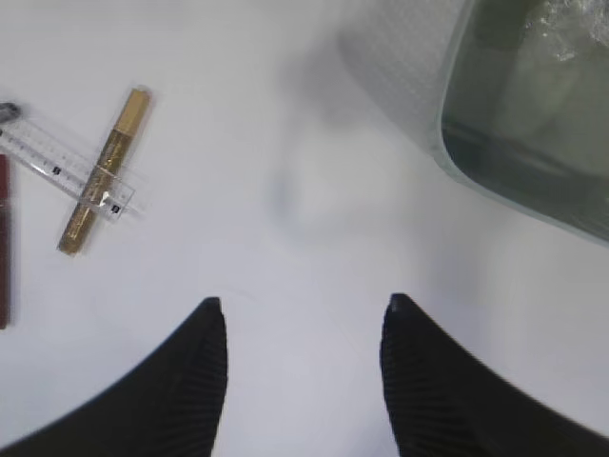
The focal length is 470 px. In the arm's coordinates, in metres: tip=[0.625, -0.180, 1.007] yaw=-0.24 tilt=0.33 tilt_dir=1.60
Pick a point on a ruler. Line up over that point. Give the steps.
Ruler: pixel (26, 143)
Spot straight below the gripper: (323, 213)
Error right in the image ≈ -0.219 m
Error up in the image ≈ 0.051 m
Image right, in the arm's axes = (cos(yaw), sin(yaw)) = (cos(-0.24), sin(-0.24)) = (0.971, -0.238)
Image up, in the arm's axes = (-sin(yaw), cos(yaw)) = (0.238, 0.971)
Move = error right * image right + error up * image up = -0.219 * (0.971, -0.238) + 0.051 * (0.238, 0.971) = (-0.201, 0.102) m
Target = tip + move = (0.625, -0.180) + (-0.201, 0.102) = (0.424, -0.078) m
Distance to move = sqrt((-0.201)^2 + 0.102^2) = 0.225 m
Lined up before the move (within 0.02 m)? 0.225 >= 0.02, so no
